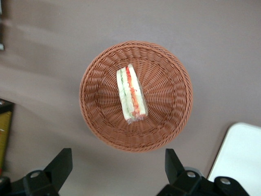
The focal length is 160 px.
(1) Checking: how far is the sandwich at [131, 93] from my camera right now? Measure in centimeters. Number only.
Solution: 35.7
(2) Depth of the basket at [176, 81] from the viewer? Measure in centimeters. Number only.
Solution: 42.1
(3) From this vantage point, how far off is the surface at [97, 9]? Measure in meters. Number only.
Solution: 0.422
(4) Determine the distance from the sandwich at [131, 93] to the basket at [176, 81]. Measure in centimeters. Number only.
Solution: 13.9
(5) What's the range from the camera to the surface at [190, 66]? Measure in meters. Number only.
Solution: 0.441
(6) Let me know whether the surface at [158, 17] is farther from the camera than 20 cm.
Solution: Yes
